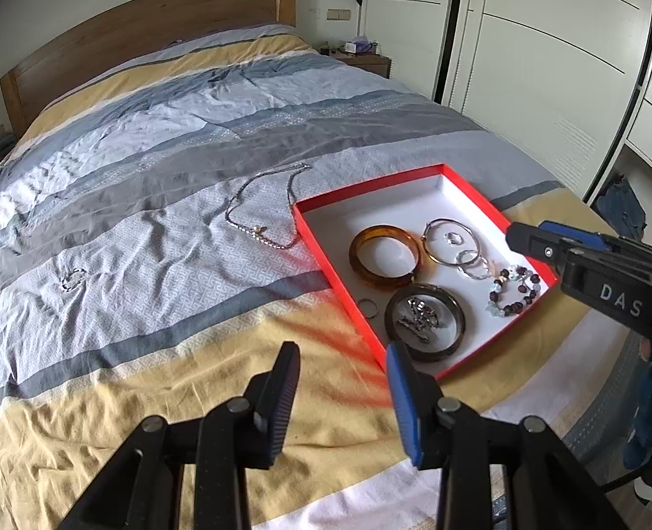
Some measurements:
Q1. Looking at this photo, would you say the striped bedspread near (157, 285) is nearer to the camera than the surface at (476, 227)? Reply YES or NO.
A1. YES

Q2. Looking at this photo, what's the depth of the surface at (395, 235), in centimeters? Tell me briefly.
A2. Seen from the camera, the surface at (395, 235) lies at a depth of 31 cm.

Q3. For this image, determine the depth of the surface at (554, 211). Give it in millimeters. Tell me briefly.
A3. The camera is separated from the surface at (554, 211) by 343 mm.

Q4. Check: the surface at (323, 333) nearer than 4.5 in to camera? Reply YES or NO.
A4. NO

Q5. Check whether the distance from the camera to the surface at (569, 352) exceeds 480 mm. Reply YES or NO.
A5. NO

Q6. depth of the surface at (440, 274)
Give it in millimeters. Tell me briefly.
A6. From where the picture was taken, the surface at (440, 274) is about 280 mm away.

